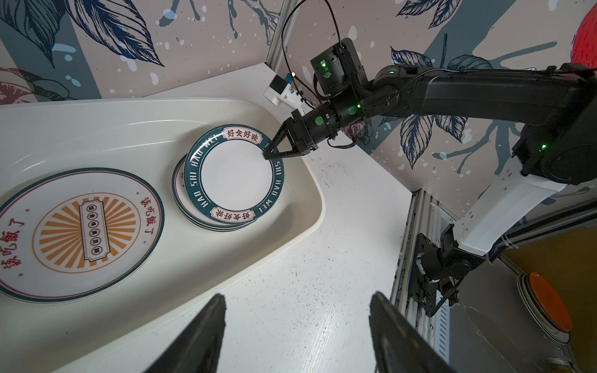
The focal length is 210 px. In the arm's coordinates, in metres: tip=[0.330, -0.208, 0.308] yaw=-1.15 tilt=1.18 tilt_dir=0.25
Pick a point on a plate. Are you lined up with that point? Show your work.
Plate: pixel (81, 224)
Spot straight below the gripper: (217, 347)
Gap right in the image ≈ -0.215 m
Gap up in the image ≈ 0.128 m
Image right, in the arm's axes = (cos(yaw), sin(yaw)) = (cos(-1.15), sin(-1.15)) = (0.408, -0.913)
Image up, in the arm's axes = (-sin(yaw), cos(yaw)) = (0.913, 0.408)
Move = gap right · image right + gap up · image up = -0.215 · (0.408, -0.913) + 0.128 · (0.913, 0.408) = (0.029, 0.249) m
Goal = tip + move = (0.330, -0.208) + (0.029, 0.249) = (0.359, 0.041) m
Length of the move = √(0.029² + 0.249²) = 0.251 m
Lined up (within 0.02 m)? 0.251 ≥ 0.02, so no
